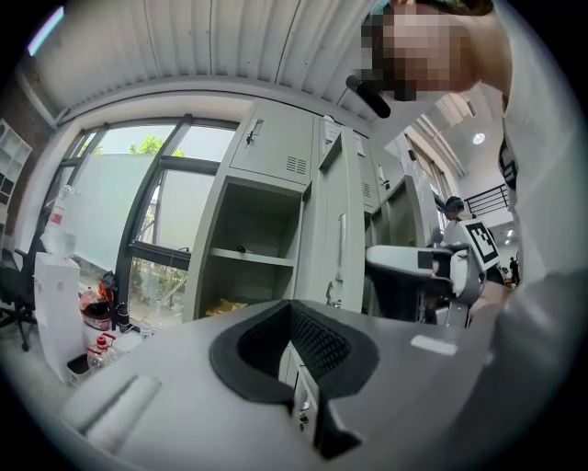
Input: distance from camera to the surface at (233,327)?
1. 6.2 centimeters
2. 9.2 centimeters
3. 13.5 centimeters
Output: 1.
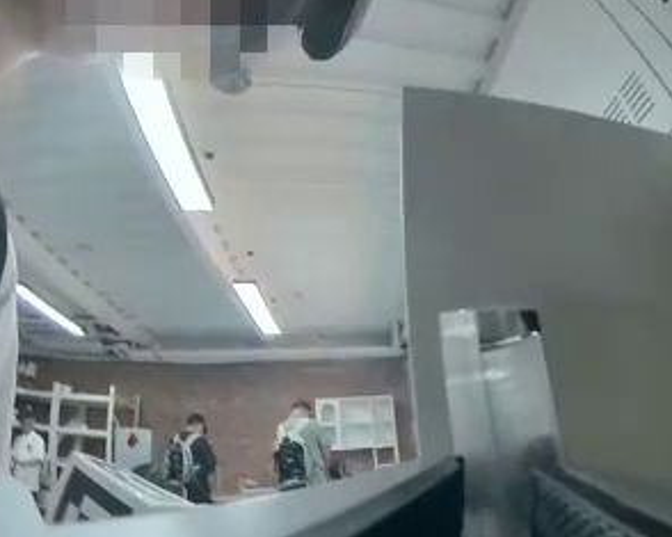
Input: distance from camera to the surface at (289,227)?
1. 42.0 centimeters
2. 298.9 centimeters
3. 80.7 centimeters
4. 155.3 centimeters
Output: 2.
